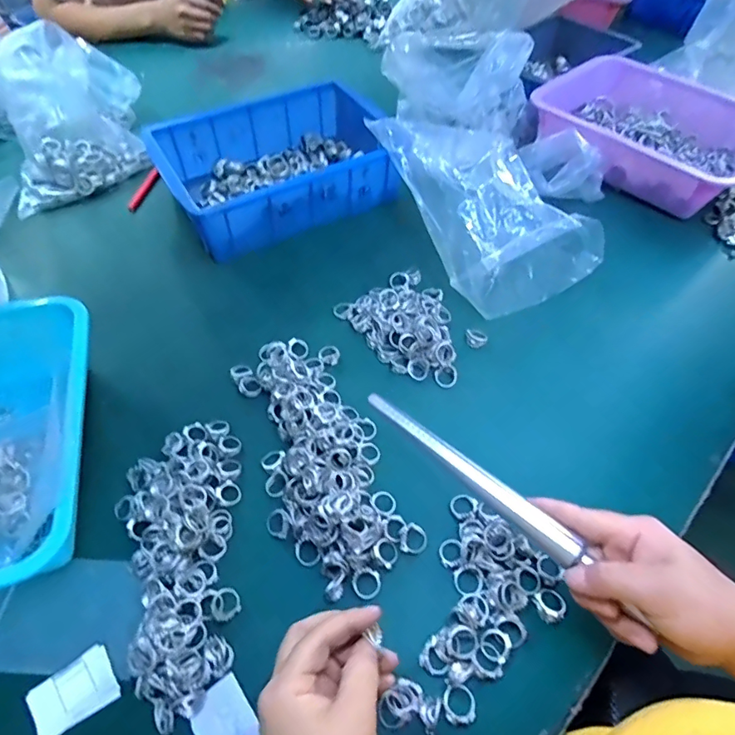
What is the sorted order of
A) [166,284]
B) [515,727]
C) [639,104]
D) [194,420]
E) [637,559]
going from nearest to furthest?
[637,559] → [515,727] → [194,420] → [166,284] → [639,104]

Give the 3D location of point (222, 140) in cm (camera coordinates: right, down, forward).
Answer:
(-20.5, -32.1, 68.8)

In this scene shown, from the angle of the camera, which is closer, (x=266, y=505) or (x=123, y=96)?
(x=266, y=505)

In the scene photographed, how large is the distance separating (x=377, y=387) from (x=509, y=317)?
0.176 m

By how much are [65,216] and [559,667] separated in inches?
29.99

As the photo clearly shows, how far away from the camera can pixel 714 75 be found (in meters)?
0.950

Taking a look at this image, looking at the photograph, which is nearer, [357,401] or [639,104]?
[357,401]

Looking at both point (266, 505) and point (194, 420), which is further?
point (194, 420)

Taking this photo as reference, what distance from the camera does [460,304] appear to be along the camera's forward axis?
1.798 ft

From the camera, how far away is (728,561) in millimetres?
1061

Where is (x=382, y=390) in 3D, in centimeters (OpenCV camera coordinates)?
(1.6, 2.3, 49.9)

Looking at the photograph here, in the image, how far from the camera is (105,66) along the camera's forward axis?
2.466ft

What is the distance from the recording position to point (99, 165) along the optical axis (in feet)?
2.234

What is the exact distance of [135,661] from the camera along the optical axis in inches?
13.26

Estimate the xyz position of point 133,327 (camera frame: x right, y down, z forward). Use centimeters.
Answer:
(-26.1, -4.5, 54.3)

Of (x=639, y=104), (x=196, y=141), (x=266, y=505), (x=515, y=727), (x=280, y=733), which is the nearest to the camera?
(x=280, y=733)

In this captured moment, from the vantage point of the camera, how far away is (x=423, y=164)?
58.1 cm

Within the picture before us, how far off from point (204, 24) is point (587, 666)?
3.711ft

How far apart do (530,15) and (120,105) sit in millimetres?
806

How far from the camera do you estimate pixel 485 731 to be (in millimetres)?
333

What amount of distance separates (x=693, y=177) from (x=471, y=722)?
621mm

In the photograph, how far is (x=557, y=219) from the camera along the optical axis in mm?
537

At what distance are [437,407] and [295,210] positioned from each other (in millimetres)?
313
